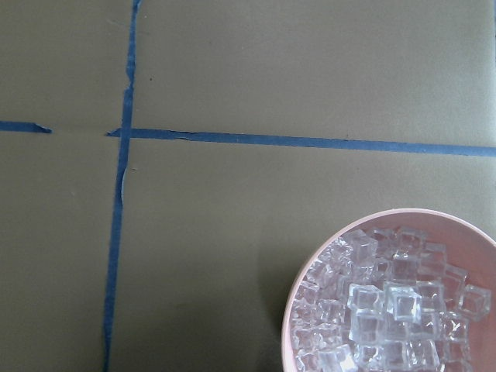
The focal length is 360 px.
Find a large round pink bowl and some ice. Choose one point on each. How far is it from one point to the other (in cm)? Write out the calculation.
Large round pink bowl: at (470, 248), depth ≈ 30.6 cm
Ice: at (474, 305), depth ≈ 31.5 cm
Gap across the image ≈ 5.3 cm
Depth gap = 31.5 − 30.6 = 0.9 cm
Total distance = √(gap across the image² + depth gap²) = √(5.3² + 0.9²) = 5.4 cm
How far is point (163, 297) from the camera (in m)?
0.36
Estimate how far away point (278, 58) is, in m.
0.39
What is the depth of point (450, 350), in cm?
32.0
